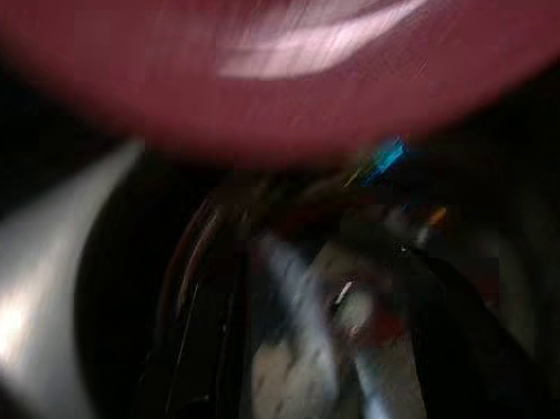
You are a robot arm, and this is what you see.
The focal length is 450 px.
How far does point (498, 12) lie from the point of view of this shot?
A. 4.4 in
B. 2.2 in
C. 0.5 in
D. 1.1 in
A.
Who's farther from the camera here, point (153, 391) or point (99, 175)?
A. point (153, 391)
B. point (99, 175)
B.
Depth estimate for point (66, 336), please.
A. 13.8 in
B. 7.0 in
B.
Need depth of point (469, 18) from the camera.
A. 4.5 in
B. 2.6 in
A.
